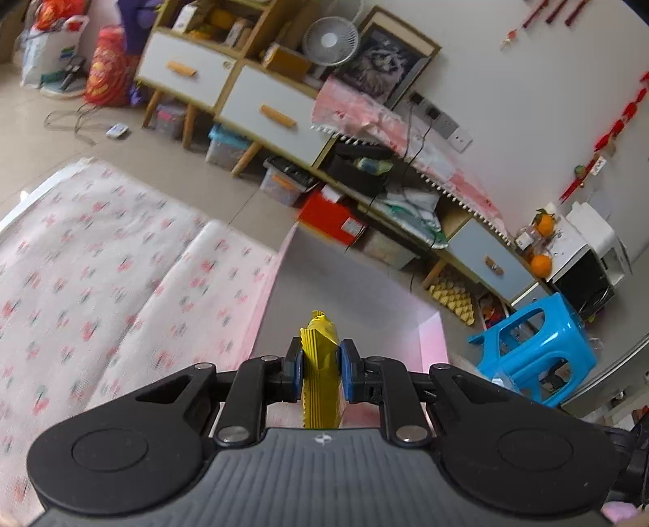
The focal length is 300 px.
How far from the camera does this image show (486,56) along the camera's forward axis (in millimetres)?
792

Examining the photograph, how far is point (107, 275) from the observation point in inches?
8.97

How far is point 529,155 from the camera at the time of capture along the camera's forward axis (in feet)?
3.249

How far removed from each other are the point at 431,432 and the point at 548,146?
1428mm

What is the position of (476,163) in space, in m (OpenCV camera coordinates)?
(0.638, -0.464, 1.073)

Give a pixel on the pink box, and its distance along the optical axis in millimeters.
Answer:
(430, 337), 409 millimeters

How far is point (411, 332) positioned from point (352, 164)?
0.624 metres

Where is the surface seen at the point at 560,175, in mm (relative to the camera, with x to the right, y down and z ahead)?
(1084, -454, 995)

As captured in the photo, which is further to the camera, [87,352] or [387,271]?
[387,271]

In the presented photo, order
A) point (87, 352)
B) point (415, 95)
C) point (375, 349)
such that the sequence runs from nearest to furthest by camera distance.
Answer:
point (87, 352), point (375, 349), point (415, 95)

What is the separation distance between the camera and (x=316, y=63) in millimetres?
803

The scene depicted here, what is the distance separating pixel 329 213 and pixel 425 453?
39.18 inches

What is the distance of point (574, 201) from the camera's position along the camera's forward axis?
1023 millimetres

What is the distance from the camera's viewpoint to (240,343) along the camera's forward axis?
0.878ft

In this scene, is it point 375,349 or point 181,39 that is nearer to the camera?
point 375,349

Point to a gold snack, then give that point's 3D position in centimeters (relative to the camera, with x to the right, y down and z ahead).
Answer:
(321,365), at (0.0, 4.0, 13.2)

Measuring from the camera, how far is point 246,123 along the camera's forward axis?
85.4 cm

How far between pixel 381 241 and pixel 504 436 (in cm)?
106.5

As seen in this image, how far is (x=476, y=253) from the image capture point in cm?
102.7
